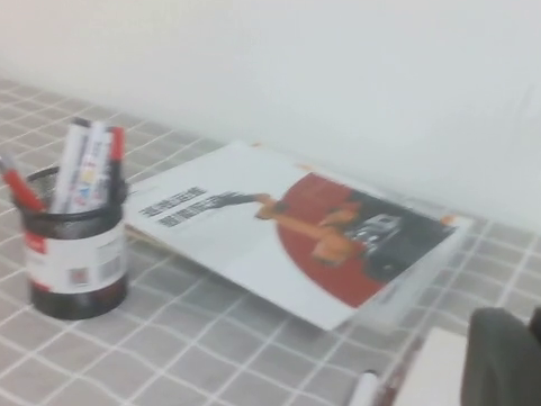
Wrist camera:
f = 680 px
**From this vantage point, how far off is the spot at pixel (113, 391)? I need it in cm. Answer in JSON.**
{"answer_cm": 48.8}

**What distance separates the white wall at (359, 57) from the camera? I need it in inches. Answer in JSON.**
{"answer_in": 30.4}

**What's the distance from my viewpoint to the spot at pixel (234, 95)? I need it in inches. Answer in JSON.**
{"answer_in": 35.2}

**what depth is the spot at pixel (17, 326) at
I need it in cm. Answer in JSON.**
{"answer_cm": 55.2}

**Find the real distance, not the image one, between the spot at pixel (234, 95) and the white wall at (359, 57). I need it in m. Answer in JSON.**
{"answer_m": 0.191}

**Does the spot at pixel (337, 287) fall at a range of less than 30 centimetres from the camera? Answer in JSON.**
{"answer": false}

